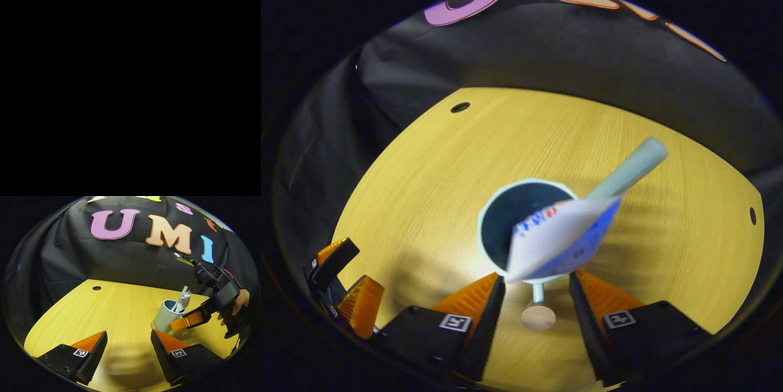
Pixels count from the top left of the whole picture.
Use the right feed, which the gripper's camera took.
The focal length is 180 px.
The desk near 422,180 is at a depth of 310mm.
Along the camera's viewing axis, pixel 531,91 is 412mm out.
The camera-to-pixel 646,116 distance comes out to 297mm.
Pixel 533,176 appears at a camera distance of 275mm.
